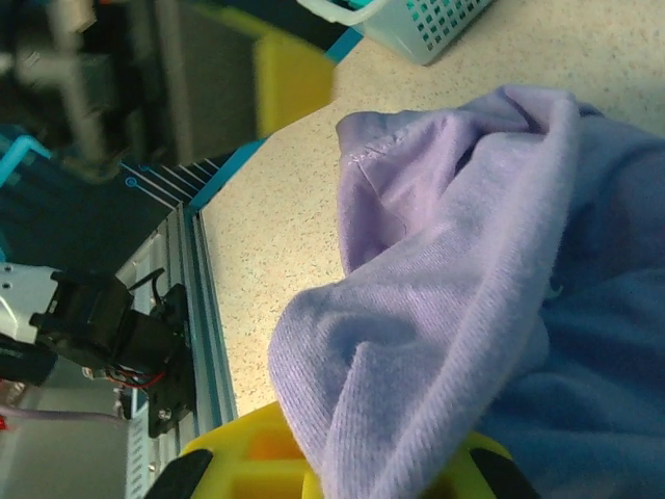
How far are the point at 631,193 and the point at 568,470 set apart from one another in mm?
151

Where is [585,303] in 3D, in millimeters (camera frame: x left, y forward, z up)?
(-129, 207, -25)

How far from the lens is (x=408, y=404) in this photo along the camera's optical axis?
0.227 ft

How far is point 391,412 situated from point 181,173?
0.699m

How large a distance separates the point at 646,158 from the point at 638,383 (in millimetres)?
121

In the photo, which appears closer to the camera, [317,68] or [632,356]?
[317,68]

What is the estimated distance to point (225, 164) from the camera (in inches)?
27.40

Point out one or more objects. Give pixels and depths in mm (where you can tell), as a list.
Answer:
- speckled table (281, 208): 495 mm
- mesh basket (437, 26)
- inside-out t-shirt (468, 260)

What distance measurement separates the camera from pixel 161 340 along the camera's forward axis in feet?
1.501

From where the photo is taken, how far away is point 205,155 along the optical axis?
159 millimetres

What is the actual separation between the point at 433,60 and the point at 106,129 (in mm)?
381

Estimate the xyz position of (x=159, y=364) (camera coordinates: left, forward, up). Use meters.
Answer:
(0.197, 0.457, -0.125)

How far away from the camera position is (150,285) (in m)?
0.633

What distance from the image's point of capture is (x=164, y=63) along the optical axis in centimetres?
14.4

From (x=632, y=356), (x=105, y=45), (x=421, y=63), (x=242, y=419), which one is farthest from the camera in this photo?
(x=421, y=63)

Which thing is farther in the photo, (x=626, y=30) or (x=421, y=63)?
(x=421, y=63)

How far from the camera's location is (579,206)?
22.6 centimetres

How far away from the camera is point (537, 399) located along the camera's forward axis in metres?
0.165
